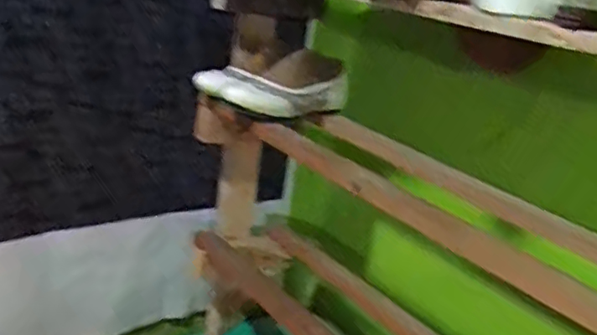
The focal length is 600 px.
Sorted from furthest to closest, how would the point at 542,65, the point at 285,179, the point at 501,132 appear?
the point at 285,179, the point at 501,132, the point at 542,65

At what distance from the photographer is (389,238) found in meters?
1.19

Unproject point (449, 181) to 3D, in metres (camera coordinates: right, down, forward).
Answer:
(0.286, 0.026, 1.138)

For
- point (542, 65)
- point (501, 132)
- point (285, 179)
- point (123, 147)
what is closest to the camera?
point (542, 65)

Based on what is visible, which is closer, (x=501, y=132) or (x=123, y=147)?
(x=501, y=132)

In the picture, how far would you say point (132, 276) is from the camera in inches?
42.76

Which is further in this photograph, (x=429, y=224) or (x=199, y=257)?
(x=429, y=224)

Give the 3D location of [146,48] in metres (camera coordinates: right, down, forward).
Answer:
(-0.258, -0.203, 1.015)

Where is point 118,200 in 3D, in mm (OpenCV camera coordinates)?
(-333, 61, 1108)

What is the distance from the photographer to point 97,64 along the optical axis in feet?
3.15

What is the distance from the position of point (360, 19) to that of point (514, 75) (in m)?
0.28

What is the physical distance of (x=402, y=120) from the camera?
1.11m

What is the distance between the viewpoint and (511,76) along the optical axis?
86.7 cm

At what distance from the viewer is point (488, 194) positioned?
115.3 cm

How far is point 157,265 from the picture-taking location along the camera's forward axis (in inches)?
43.75

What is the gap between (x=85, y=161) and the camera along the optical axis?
1.02 m

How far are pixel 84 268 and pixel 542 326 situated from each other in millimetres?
908

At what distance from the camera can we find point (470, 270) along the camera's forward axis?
1228 millimetres

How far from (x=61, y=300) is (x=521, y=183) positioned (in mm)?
799

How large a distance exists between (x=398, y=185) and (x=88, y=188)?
0.56 metres

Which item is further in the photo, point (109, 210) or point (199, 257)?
point (109, 210)

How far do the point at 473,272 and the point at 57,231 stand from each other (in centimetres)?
80.1

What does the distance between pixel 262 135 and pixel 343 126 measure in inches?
5.65
